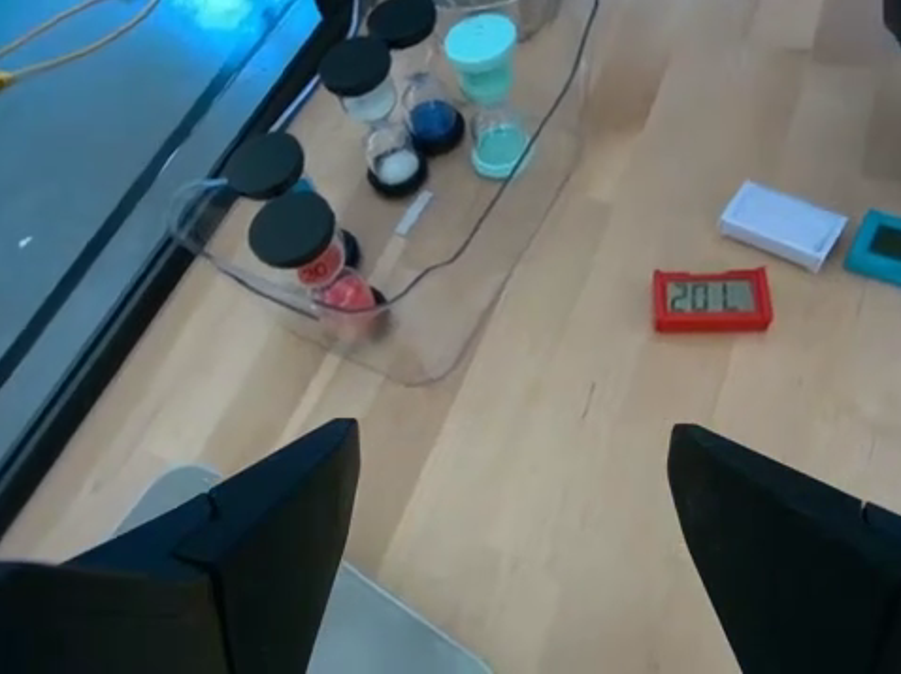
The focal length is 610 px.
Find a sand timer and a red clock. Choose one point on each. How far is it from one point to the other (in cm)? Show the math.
Sand timer: pixel (355, 70), depth ≈ 37.0 cm
Red clock: pixel (705, 304), depth ≈ 34.8 cm
Difference across the image ≈ 24.9 cm
Depth difference = 37.0 - 34.8 = 2.2 cm
Straight-line distance = √(difference across the image² + depth difference²) = √(24.9² + 2.2²) = 25.0 cm
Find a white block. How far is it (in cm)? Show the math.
Location: (777, 223)
Edges: (731, 203), (832, 245)
Apparent size = √((832 - 731)² + (245 - 203)²) = 109 px
True size ≈ 6.1 cm
Distance from the camera = focal length × true size / apparent size = 610 × 6.1 / 109 = 34.1 cm
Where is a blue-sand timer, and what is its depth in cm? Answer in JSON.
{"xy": [479, 42], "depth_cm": 36.1}
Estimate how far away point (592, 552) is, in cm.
30.8
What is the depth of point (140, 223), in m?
1.789
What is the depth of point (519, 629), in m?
0.298
